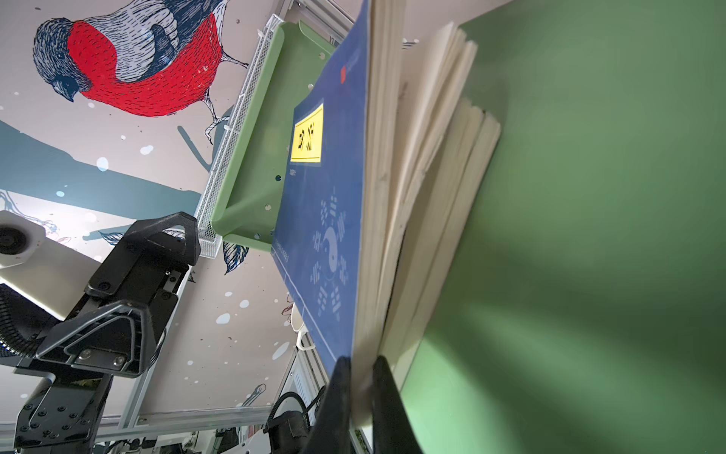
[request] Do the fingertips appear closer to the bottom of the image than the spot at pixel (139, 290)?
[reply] yes
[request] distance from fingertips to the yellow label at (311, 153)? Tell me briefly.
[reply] approx 11.8 centimetres
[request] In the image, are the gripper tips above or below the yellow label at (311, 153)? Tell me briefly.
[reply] The gripper tips appear below the yellow label at (311, 153) in the image.
